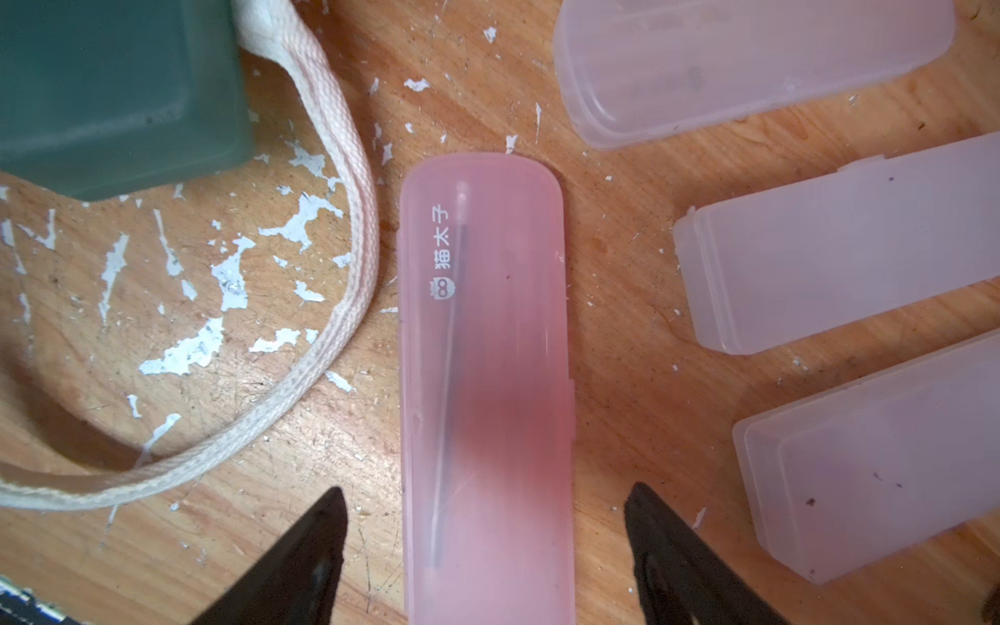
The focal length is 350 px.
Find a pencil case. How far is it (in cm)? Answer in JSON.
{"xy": [109, 80], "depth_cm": 9.8}
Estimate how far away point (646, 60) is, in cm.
17.6
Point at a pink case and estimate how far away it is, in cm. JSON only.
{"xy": [487, 325], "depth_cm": 16.4}
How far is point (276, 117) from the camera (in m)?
0.16
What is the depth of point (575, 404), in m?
0.18
